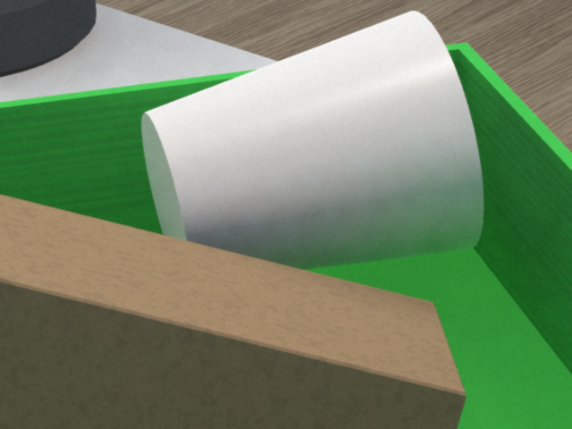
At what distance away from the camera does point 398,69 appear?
2.245ft

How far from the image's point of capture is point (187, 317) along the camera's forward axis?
0.577 m

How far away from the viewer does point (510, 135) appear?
2.411 feet

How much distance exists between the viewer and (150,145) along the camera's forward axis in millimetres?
704

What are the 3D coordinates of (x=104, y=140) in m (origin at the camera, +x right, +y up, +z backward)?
(-0.064, 0.026, -0.754)

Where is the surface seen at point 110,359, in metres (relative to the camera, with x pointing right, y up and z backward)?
(-0.047, -0.039, -0.572)

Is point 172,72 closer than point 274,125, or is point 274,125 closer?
point 274,125

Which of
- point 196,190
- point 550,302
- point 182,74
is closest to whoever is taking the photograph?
point 196,190

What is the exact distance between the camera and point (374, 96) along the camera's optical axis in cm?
68.0

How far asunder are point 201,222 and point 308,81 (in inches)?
2.26

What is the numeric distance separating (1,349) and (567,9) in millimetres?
2609

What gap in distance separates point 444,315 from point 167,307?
7.39 inches

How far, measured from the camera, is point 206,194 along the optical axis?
2.210 feet

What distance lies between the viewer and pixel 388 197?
2.236 feet

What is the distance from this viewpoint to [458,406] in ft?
1.894

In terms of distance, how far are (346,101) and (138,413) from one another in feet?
0.492

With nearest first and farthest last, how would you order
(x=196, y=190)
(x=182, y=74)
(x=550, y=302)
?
(x=196, y=190) < (x=550, y=302) < (x=182, y=74)

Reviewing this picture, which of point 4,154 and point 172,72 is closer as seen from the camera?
point 4,154

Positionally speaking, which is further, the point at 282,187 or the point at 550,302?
the point at 550,302

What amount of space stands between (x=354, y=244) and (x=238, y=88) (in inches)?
2.49

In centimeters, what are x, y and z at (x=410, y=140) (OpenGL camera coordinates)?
(4.0, 2.3, -67.8)

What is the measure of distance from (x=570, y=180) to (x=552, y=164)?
15 millimetres

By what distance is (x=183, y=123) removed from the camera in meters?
0.682
